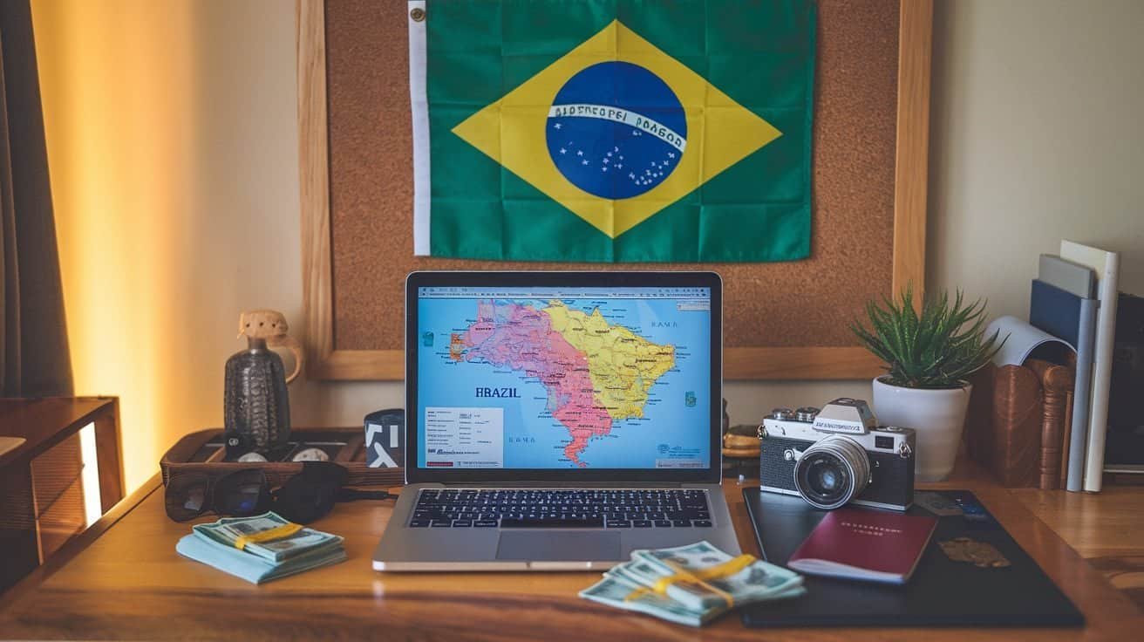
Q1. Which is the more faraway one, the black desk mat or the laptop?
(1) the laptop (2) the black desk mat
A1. 1

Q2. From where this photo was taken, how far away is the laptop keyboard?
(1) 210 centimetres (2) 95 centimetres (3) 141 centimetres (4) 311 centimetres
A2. 3

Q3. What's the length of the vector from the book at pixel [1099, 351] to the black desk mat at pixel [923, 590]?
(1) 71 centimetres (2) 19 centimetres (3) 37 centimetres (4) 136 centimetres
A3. 3

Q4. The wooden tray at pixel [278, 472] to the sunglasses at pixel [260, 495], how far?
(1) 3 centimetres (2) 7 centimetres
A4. 2

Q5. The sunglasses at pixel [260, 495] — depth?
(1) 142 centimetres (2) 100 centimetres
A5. 1

